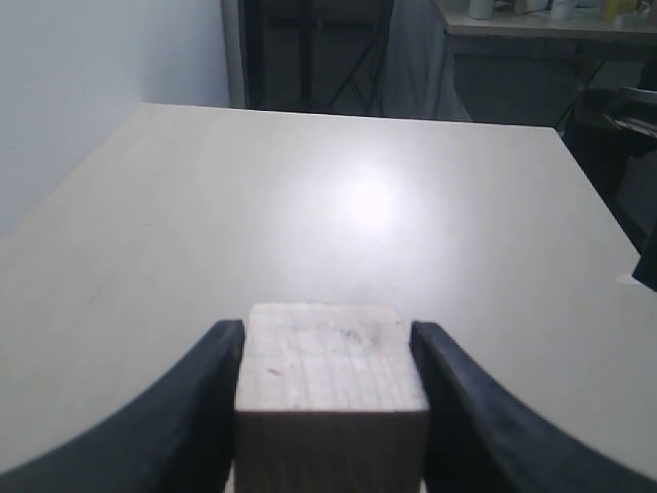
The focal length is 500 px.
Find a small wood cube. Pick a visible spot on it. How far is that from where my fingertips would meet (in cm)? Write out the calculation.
Where the fingertips would meet: pixel (333, 358), depth ~ 12.0 cm
Small wood cube: pixel (332, 408), depth ~ 8.4 cm
Forward = object depth - fingertip depth = 8.4 - 12.0 = -3.6 cm
Right of the fingertips ~ -0.1 cm
Down from the fingertips ~ -0.1 cm
Total distance = sqrt(forward**2 + right**2 + down**2) = sqrt((-3.6)**2 + (-0.1)**2 + (-0.1)**2) = 3.6 cm
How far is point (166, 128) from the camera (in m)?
0.804
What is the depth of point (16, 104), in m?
0.563
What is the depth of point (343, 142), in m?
0.780
